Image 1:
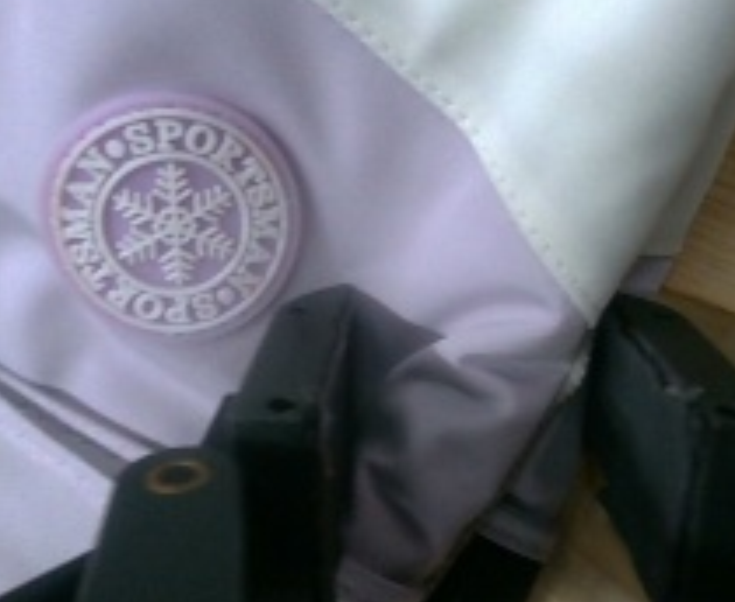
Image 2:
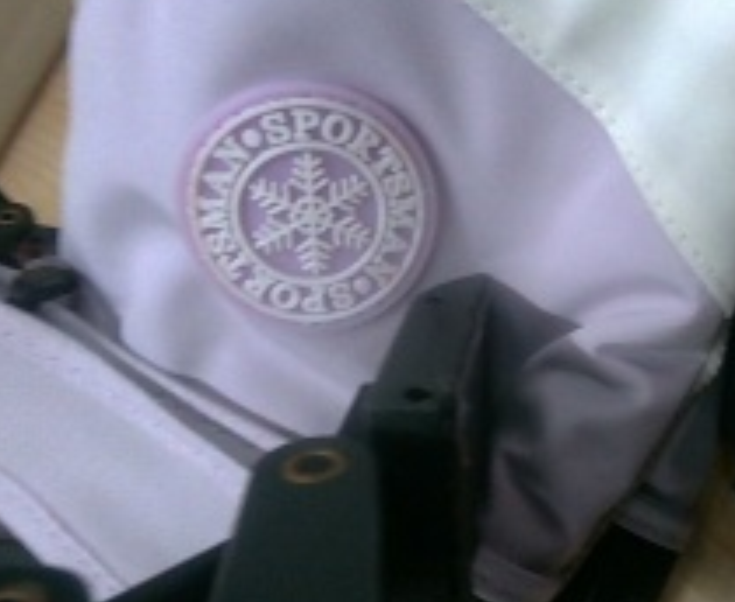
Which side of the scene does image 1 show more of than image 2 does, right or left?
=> Right
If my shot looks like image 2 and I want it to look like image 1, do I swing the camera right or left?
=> Right
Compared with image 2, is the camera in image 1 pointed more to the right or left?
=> Right
